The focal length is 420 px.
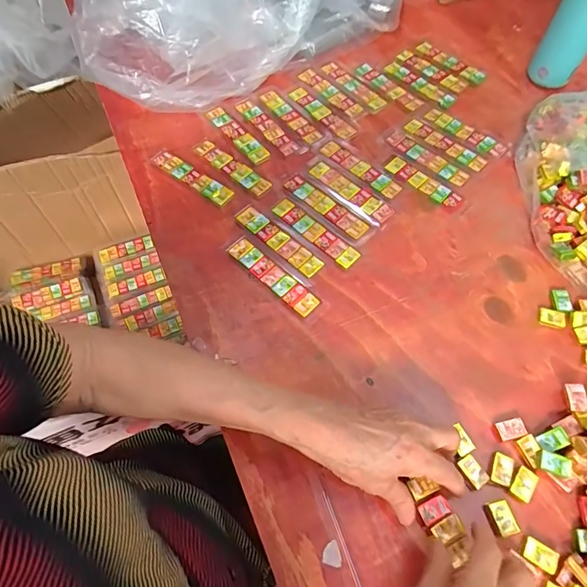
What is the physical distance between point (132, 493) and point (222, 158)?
0.397m

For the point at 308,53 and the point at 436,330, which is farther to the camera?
the point at 308,53

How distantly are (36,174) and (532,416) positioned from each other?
742 mm

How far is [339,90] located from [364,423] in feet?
1.600

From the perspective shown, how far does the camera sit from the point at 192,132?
1.888 feet

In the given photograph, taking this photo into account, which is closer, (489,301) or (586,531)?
(586,531)

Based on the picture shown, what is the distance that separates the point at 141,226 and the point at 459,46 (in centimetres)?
66.8

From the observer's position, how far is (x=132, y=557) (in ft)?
0.906

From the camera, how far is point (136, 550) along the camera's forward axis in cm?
28.1

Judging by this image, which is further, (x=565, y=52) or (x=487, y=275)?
(x=565, y=52)

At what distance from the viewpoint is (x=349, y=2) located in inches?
24.82

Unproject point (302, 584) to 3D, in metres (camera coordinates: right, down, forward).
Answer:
(0.007, 0.230, 0.332)

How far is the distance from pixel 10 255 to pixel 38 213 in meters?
0.116

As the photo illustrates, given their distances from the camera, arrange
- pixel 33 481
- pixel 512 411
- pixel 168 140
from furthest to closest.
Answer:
pixel 168 140 > pixel 512 411 > pixel 33 481

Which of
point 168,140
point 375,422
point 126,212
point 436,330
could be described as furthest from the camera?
point 126,212

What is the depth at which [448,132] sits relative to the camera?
57.0 centimetres

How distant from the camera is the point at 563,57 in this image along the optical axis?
579mm

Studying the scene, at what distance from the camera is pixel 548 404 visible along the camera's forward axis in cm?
40.0

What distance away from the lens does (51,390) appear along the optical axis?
0.273 meters

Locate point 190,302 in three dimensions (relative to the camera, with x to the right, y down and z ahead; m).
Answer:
(-0.110, 0.010, 0.450)

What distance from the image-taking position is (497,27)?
0.697 m

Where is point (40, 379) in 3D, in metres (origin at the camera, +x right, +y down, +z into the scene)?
(-0.159, 0.054, 0.264)

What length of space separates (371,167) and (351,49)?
263 millimetres
